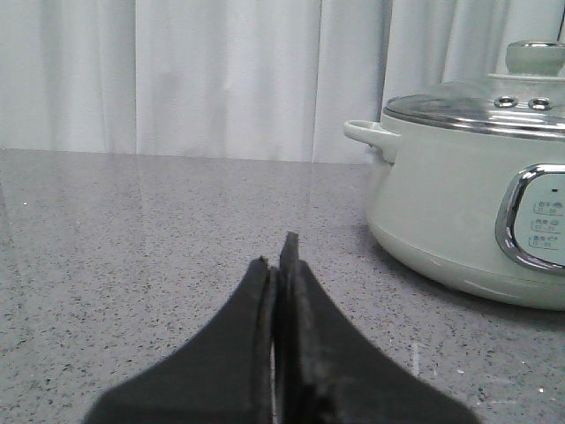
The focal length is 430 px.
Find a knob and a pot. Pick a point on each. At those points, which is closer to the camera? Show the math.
Knob: pixel (536, 56), depth ≈ 35.3 cm
Pot: pixel (468, 203), depth ≈ 30.6 cm
Comparison: 30.6 < 35.3
Closer to the camera: pot
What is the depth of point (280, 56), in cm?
73.0
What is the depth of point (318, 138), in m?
0.776
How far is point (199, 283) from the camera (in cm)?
34.3
